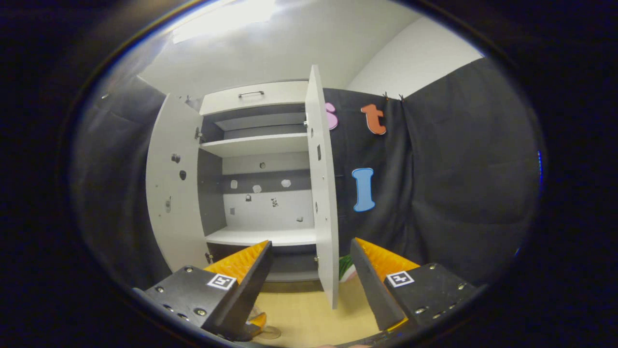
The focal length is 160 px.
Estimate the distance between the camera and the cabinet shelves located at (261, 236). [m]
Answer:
0.608 metres
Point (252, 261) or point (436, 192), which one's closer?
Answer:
Point (252, 261)
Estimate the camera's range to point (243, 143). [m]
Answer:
0.579 metres
